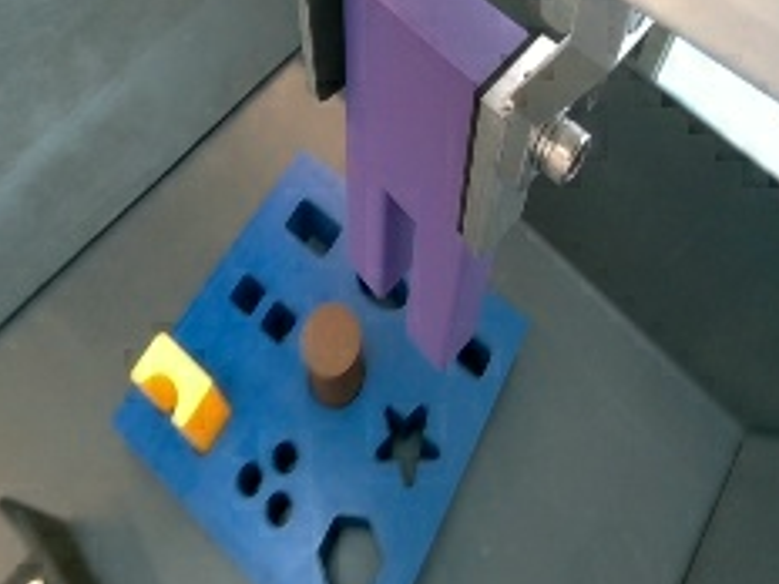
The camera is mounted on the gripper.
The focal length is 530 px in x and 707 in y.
In a frame centered on the yellow block seen at (166, 374) with image x pointing right, is the x coordinate of the brown cylinder seen at (330, 340) negative or positive?
positive

Which side of the yellow block seen at (166, 374), left or right, should a spoon go if it must sit between the yellow block seen at (166, 374) and the brown cylinder seen at (330, 340) in the picture?
right

